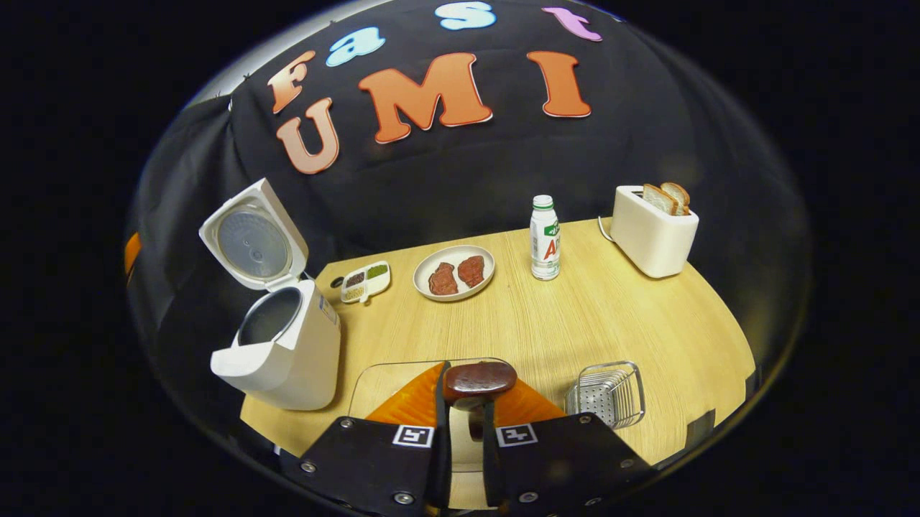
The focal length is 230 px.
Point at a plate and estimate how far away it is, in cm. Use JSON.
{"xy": [455, 253], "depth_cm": 65.6}
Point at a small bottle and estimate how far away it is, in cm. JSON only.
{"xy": [544, 221], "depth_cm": 40.8}
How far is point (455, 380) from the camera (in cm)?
9.7
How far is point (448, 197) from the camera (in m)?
0.722
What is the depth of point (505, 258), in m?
0.604
